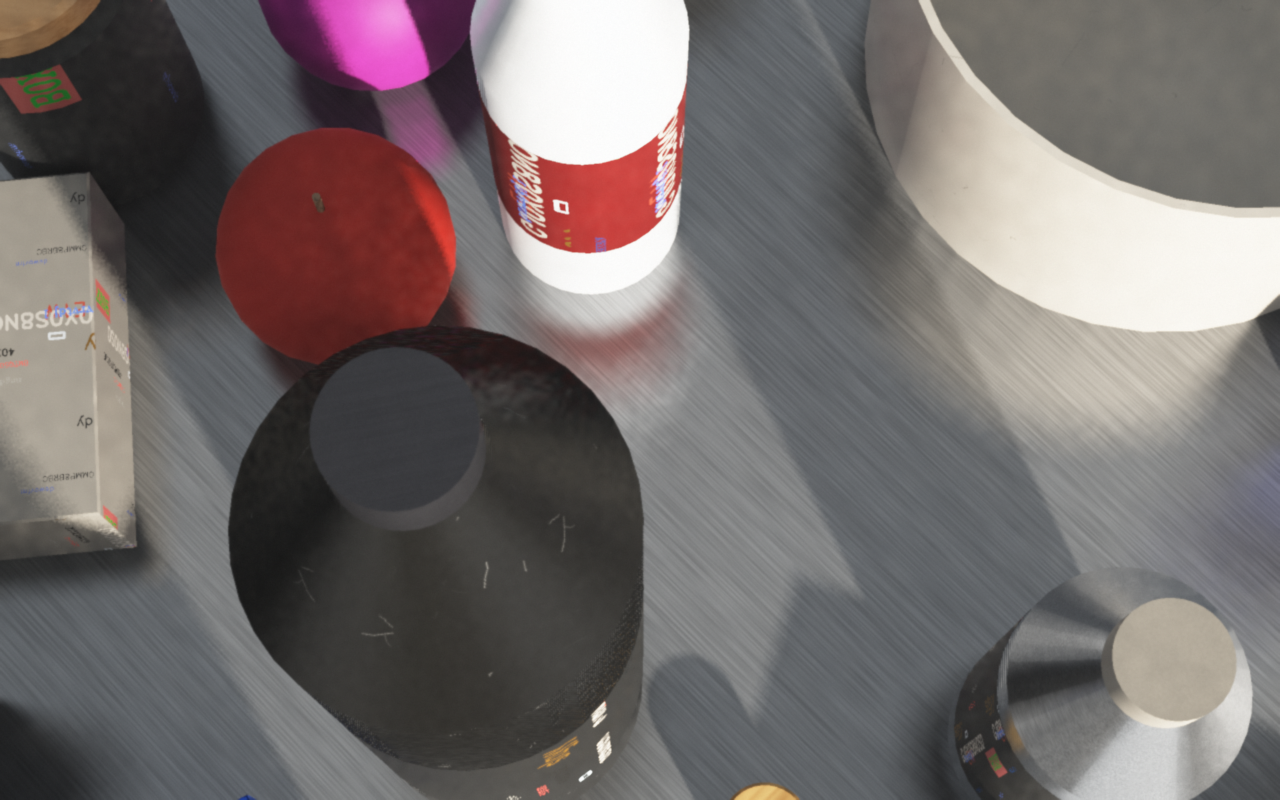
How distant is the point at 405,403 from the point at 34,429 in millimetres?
305

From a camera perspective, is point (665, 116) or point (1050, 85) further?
point (1050, 85)

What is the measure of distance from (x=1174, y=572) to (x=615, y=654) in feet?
0.891

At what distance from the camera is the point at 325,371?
17.65 inches

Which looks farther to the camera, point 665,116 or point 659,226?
point 659,226

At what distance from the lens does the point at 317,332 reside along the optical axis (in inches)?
25.66

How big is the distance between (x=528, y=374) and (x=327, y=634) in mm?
67

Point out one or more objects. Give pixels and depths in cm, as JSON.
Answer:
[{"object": "bottle", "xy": [1104, 696], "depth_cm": 53.1}]

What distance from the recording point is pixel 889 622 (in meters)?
0.680

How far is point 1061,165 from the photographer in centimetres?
60.0

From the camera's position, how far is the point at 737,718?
67.1 cm

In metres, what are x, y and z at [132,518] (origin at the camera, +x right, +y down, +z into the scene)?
(-0.163, 0.038, 0.684)

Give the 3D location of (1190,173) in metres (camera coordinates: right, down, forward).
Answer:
(0.185, -0.076, 0.716)

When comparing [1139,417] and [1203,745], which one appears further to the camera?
[1139,417]

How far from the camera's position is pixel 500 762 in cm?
50.7

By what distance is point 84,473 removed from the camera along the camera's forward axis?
0.643 metres

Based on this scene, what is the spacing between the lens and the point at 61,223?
2.179 ft

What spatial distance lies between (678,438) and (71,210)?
0.206 metres
